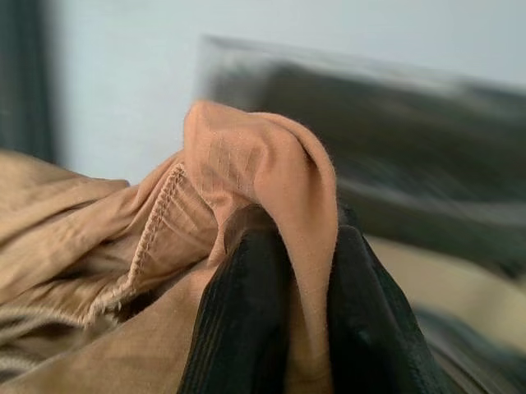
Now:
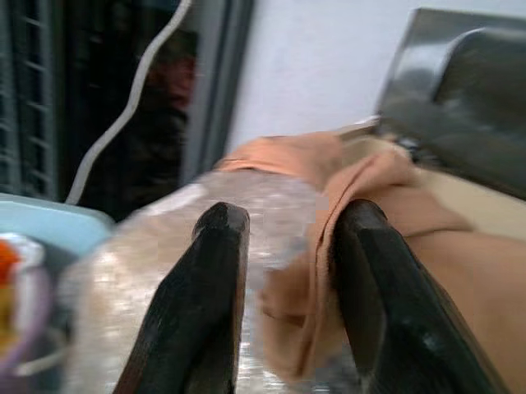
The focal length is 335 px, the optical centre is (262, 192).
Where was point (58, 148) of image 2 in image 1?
out of view
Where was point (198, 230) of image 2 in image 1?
on the gripper
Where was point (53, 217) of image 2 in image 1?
out of view
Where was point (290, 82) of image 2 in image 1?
[115, 112]
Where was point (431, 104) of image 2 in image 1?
hidden
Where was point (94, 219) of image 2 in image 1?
out of view
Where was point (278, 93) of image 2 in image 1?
[104, 126]
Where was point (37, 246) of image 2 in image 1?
out of view
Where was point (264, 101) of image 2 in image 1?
[89, 135]
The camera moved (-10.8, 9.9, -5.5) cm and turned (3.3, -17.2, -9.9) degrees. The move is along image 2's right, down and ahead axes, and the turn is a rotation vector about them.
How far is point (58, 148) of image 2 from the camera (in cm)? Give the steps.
In image 1: out of view, so can't triangulate
Estimated depth ≈ 122.5 cm
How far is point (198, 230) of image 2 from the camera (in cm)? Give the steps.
In image 1: it moves with the camera, so can't triangulate
Estimated depth ≈ 8.0 cm
